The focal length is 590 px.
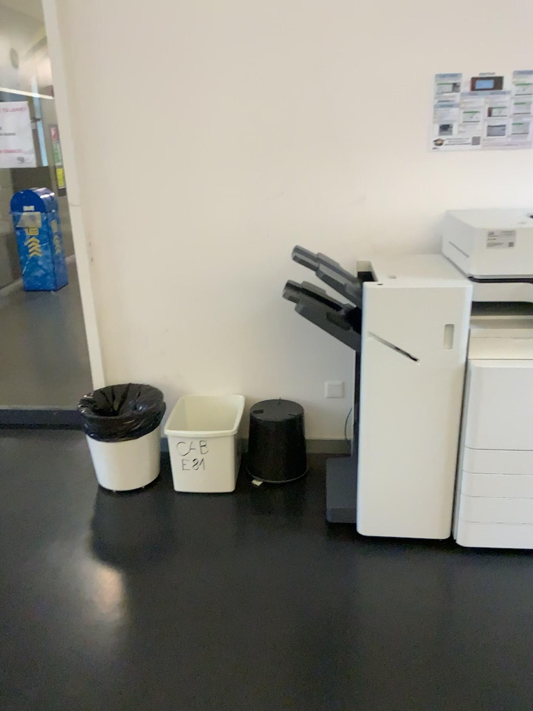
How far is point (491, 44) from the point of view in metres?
2.31

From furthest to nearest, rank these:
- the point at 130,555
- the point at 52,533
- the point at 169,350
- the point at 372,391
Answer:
the point at 169,350, the point at 52,533, the point at 130,555, the point at 372,391

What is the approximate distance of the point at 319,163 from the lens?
8.22 ft

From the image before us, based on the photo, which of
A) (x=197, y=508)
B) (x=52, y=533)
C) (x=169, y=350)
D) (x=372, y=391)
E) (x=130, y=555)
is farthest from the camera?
(x=169, y=350)

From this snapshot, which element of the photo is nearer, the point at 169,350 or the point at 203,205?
the point at 203,205

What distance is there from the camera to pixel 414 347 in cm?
199

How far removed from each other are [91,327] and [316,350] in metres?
1.08

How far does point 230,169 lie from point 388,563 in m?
1.71

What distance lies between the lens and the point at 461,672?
5.57 feet

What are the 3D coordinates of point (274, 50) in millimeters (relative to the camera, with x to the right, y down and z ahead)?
(38, -1193, 2369)

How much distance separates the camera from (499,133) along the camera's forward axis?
7.89ft

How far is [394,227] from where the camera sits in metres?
2.57

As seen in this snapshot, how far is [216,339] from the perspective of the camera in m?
2.81

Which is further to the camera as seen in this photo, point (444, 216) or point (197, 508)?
point (197, 508)

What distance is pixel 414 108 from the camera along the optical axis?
7.89 feet

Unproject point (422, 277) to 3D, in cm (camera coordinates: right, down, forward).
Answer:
(53, -24, 202)

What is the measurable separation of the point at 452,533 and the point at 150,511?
1223mm

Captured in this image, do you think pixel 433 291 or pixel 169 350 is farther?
pixel 169 350

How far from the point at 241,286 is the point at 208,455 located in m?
0.78

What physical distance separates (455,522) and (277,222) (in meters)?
1.42

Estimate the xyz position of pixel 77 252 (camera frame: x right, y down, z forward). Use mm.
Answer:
(-850, -430, 2678)

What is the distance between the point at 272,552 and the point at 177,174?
63.3 inches

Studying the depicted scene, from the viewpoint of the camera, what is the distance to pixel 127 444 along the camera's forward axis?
2.56m
